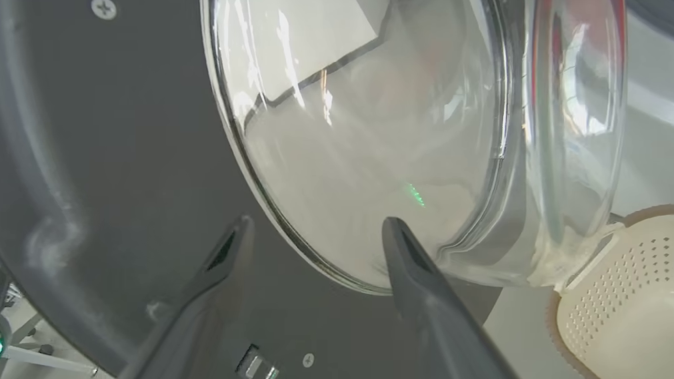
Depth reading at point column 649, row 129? Point column 649, row 129 lies at roughly 39.5cm from the camera.
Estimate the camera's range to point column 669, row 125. The distance between the lens and point column 669, row 125 is 37.2cm.
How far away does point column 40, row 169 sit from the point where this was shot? Along the camera's viewing axis, point column 40, row 169 is 10.3cm out.
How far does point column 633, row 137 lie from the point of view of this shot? The depth of point column 633, row 137 is 42.2cm.
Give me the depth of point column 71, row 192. Measured from the camera, point column 71, row 192 is 10.8cm away.
